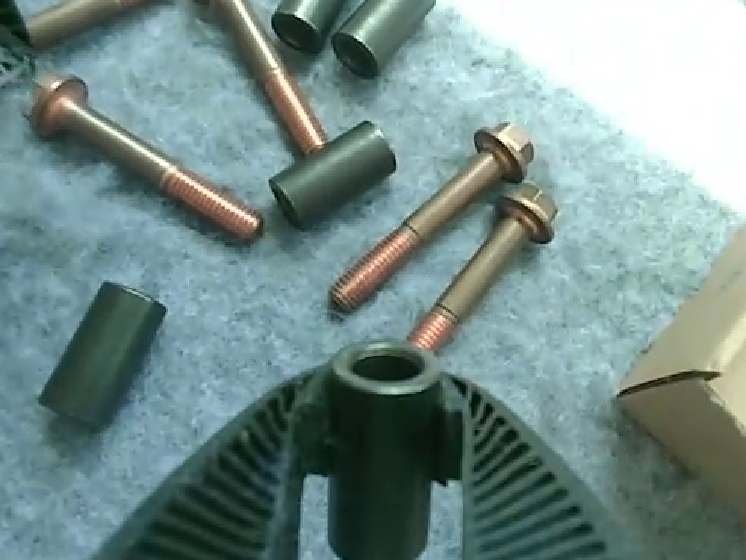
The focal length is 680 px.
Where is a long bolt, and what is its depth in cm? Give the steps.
Position in the image: (59, 102)
Edge pixels: (34, 92), (231, 195)
Size in the image = √((231 − 34)² + (195 − 92)²) = 222 px
True size ≈ 5.9 cm
Depth = focal length × true size ÷ size in the image = 680 × 5.9 ÷ 222 = 18.1 cm
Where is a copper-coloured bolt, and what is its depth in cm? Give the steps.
Position in the image: (507, 150)
Edge pixels: (356, 308), (523, 130)
Size in the image = √((523 − 356)² + (308 − 130)²) = 244 px
True size ≈ 7.2 cm
Depth = focal length × true size ÷ size in the image = 680 × 7.2 ÷ 244 = 20.1 cm
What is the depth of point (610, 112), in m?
0.227
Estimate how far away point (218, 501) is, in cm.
9.0
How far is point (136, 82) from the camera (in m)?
0.209
